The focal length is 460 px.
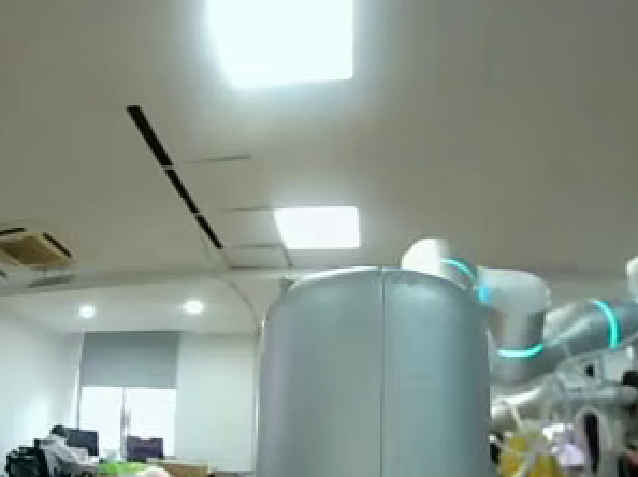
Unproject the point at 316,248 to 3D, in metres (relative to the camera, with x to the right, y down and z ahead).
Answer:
(-0.018, 0.079, 3.767)

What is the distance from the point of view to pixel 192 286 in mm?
4337

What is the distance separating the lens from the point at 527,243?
3.455m

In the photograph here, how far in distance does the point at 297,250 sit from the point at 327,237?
0.361m

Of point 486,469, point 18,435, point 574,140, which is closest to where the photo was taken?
point 486,469

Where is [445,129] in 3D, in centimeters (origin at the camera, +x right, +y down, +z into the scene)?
(68.2, -63.4, 245.3)

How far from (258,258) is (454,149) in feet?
6.697

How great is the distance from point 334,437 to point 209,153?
274.0 centimetres

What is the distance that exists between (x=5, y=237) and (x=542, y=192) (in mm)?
4249

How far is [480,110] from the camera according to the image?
2283mm

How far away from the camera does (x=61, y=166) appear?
103.77 inches

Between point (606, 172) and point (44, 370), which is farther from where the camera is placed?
point (44, 370)

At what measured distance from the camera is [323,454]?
70mm

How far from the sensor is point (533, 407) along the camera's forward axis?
1.341m

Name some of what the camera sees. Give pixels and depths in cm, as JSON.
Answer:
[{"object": "probe", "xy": [372, 443], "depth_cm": 6.9}]

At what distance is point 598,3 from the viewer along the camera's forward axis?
5.026 ft

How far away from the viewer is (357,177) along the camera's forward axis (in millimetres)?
2909

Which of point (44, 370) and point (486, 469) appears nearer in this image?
point (486, 469)
